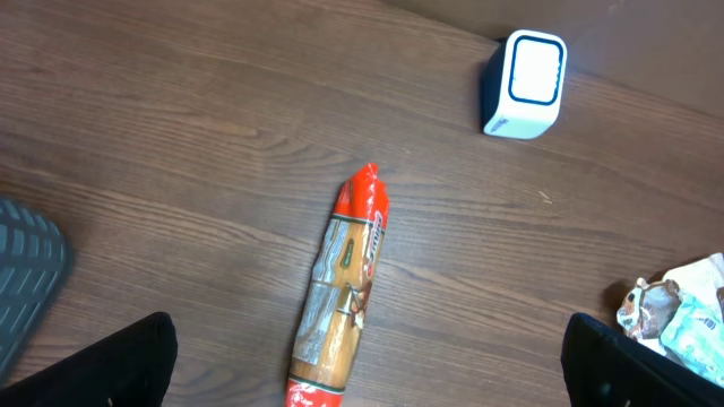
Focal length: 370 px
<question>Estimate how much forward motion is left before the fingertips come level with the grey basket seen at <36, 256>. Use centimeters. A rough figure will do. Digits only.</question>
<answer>20</answer>
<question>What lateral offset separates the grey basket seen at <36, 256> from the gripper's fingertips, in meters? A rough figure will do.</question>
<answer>left: 0.29</answer>
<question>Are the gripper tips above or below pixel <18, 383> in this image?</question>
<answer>above</answer>
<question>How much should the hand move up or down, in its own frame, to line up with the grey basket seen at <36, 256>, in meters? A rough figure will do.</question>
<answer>down: 0.11</answer>
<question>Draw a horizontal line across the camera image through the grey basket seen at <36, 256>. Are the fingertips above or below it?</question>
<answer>below</answer>
